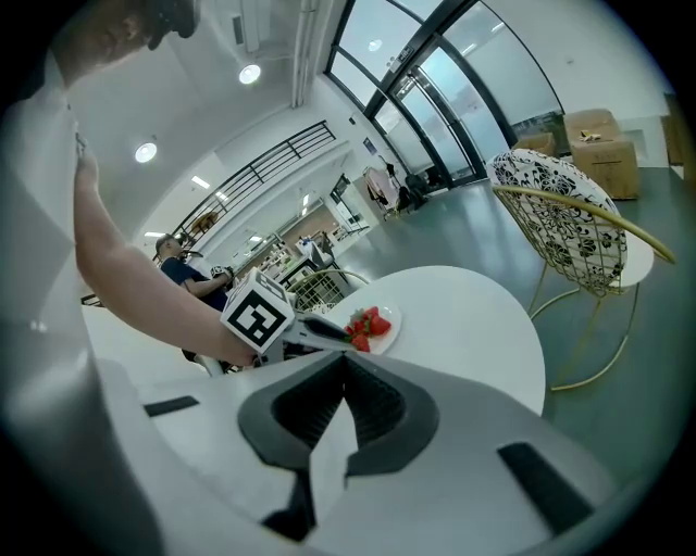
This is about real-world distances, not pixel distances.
Prompt: Next, the distance between the spot at pixel [249, 134] and the spot at pixel [357, 293]. No need to be exact.
Response: About 575cm.

Prompt: Next, the distance between the spot at pixel [440, 188] and the spot at pixel [284, 149]. No need to be exact.
Response: About 429cm.

Prompt: Next, the distance between the spot at pixel [287, 344] and the spot at pixel [406, 139]. No need to be exact.
Response: About 452cm.

